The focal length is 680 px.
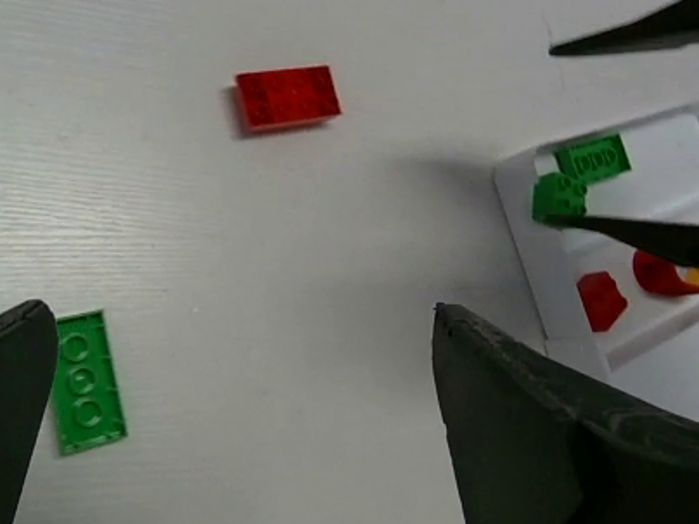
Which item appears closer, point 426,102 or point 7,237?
point 7,237

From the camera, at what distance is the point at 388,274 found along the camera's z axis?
1.425 feet

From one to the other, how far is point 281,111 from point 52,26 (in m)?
0.132

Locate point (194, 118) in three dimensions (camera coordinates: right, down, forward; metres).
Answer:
(-0.088, -0.082, 0.377)

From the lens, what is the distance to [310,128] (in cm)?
41.8

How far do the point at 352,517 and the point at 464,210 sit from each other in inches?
8.42

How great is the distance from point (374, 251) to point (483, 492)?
318 mm

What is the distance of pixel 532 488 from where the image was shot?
0.318 ft

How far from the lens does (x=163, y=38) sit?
1.226 ft

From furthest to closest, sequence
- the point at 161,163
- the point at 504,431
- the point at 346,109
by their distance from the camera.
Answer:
the point at 346,109, the point at 161,163, the point at 504,431

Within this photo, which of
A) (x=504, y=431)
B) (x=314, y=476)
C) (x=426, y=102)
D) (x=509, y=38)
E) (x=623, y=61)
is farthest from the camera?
(x=623, y=61)

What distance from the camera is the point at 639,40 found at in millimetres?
320

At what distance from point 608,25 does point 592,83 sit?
6.4cm

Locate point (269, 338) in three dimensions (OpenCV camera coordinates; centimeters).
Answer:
(-4.6, 4.3, 38.3)

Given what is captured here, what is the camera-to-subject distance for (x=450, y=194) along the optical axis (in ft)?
1.550

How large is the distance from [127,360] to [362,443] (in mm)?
150

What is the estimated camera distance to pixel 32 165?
0.325m

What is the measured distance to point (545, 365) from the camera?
11.0cm

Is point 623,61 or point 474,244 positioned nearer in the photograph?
point 474,244

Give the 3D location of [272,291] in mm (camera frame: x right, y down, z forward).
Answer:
(-45, 17, 389)

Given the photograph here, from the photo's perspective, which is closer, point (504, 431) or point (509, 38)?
point (504, 431)

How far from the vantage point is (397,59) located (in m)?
0.465

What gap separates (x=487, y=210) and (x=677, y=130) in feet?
0.788
